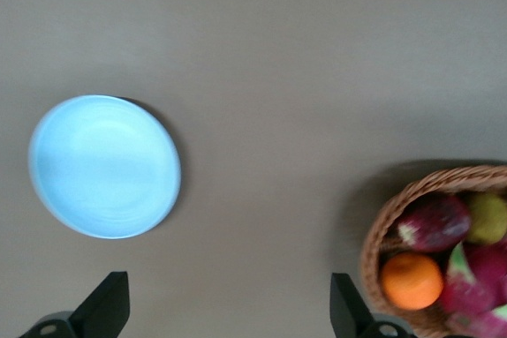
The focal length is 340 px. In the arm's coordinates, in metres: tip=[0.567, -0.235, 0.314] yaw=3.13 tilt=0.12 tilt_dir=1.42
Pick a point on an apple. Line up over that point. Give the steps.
Apple: pixel (435, 221)
Spot straight below the gripper: (247, 162)
Gap right in the image ≈ 0.223 m
Gap up in the image ≈ -0.056 m
Image right, in the arm's axes = (cos(yaw), sin(yaw)) = (cos(3.13), sin(3.13)) = (-1.000, 0.012)
Image up, in the arm's axes = (-sin(yaw), cos(yaw)) = (-0.012, -1.000)
Move = gap right · image right + gap up · image up = 0.223 · (-1.000, 0.012) + (-0.056) · (-0.012, -1.000) = (-0.222, 0.059) m
Target = tip + move = (0.567, -0.235) + (-0.222, 0.059) = (0.345, -0.176) m
Distance to move = √((-0.222)² + 0.059²) = 0.230 m
Lined up before the move (within 0.02 m)? 0.230 ≥ 0.02, so no
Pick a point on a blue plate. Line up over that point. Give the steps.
Blue plate: pixel (105, 166)
Spot straight below the gripper: (247, 162)
Gap right in the image ≈ -0.195 m
Gap up in the image ≈ -0.002 m
Image right, in the arm's axes = (cos(yaw), sin(yaw)) = (cos(3.13), sin(3.13)) = (-1.000, 0.012)
Image up, in the arm's axes = (-sin(yaw), cos(yaw)) = (-0.012, -1.000)
Move = gap right · image right + gap up · image up = -0.195 · (-1.000, 0.012) + (-0.002) · (-0.012, -1.000) = (0.195, 0.000) m
Target = tip + move = (0.567, -0.235) + (0.195, 0.000) = (0.762, -0.235) m
Distance to move = √(0.195² + 0.000²) = 0.195 m
Lined up before the move (within 0.02 m)? 0.195 ≥ 0.02, so no
